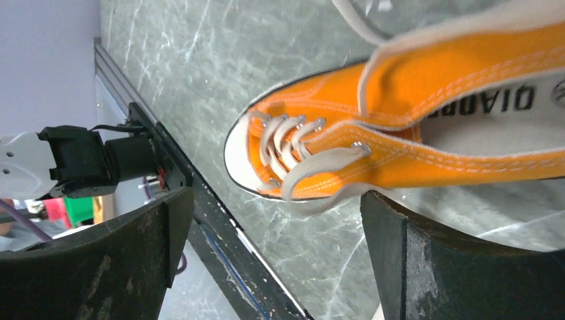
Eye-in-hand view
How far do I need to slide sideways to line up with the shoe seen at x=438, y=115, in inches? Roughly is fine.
Right 3 in.
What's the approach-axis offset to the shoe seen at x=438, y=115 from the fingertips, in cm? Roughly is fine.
Approximately 1 cm.
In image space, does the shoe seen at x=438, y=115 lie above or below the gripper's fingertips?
Above.
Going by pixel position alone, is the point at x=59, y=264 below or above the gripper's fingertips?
Below.
